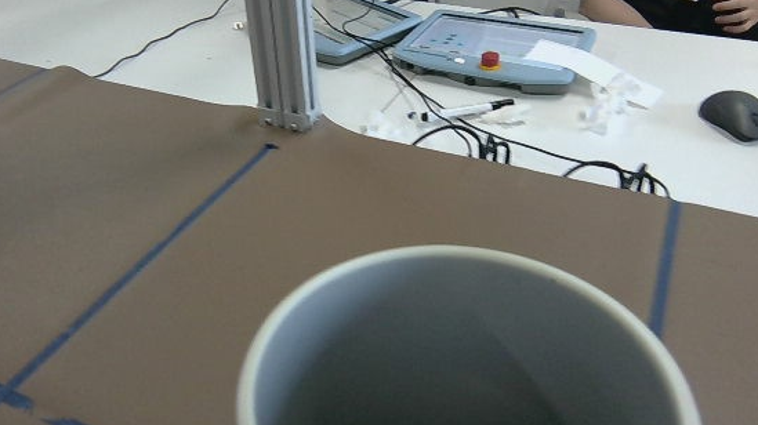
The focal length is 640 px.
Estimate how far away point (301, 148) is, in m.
0.68
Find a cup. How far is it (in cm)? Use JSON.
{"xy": [425, 373], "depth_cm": 15.0}
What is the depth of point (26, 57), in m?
1.17
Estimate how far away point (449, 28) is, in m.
1.12
